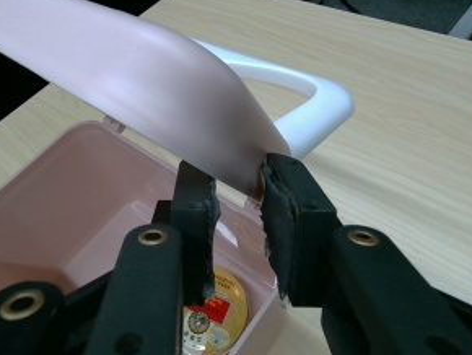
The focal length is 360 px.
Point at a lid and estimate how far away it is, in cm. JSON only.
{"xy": [137, 69], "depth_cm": 7.9}
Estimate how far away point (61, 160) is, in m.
0.304
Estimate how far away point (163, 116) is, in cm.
8.0
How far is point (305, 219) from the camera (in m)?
0.073
